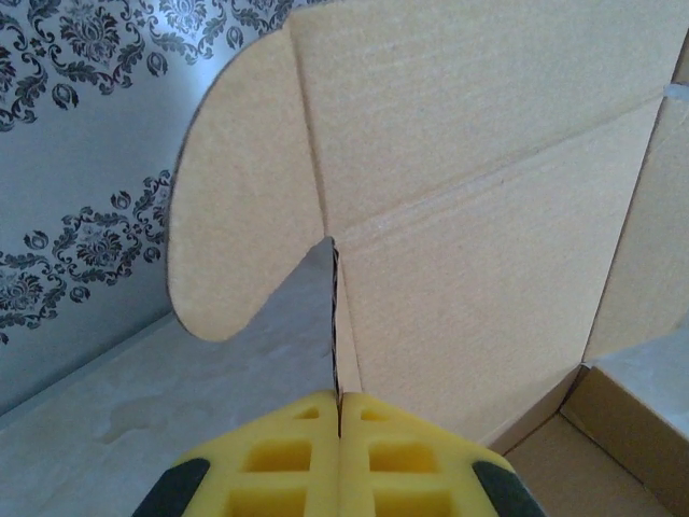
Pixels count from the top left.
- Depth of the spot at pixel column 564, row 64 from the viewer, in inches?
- I'd estimate 4.9 in.
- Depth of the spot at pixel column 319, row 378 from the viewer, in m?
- It's 0.303 m away.
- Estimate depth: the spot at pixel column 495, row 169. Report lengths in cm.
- The spot at pixel column 495, row 169 sits about 12.9 cm away.
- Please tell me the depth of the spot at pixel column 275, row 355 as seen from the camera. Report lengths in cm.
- 31.9 cm.
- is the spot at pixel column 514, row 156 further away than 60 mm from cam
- Yes.
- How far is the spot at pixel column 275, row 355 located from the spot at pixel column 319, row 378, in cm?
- Roughly 3.9 cm.
